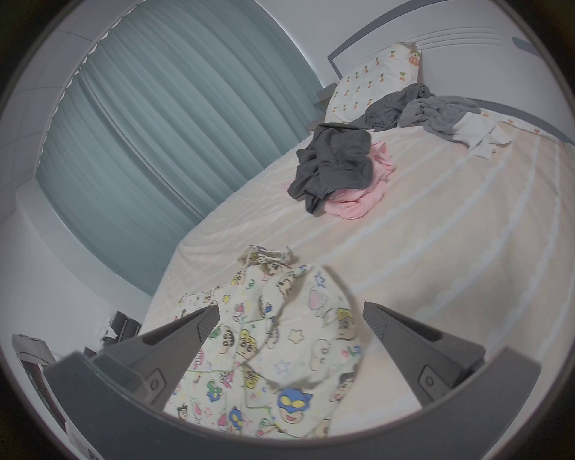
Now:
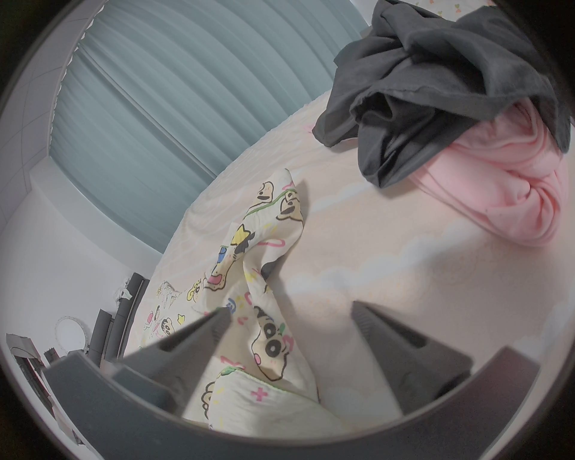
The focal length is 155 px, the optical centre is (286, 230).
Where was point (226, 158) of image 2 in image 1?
[212, 201]
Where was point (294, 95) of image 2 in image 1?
[266, 149]
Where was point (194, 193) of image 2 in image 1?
[181, 233]
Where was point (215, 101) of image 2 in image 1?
[203, 153]
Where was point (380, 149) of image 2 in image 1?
[311, 202]
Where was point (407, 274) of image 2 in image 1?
[320, 233]
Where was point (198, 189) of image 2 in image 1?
[186, 228]
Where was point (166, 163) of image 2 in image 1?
[156, 204]
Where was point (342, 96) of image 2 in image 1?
[299, 181]
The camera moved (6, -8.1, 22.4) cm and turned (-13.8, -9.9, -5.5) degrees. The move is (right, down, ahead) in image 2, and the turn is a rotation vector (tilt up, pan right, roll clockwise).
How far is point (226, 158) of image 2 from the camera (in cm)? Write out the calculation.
In image 1: (212, 201)
Lens distortion: too large to triangulate
Depth ≈ 114.2 cm
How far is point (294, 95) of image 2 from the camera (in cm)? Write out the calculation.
In image 1: (266, 149)
Lens distortion: too large to triangulate
Depth ≈ 85.4 cm
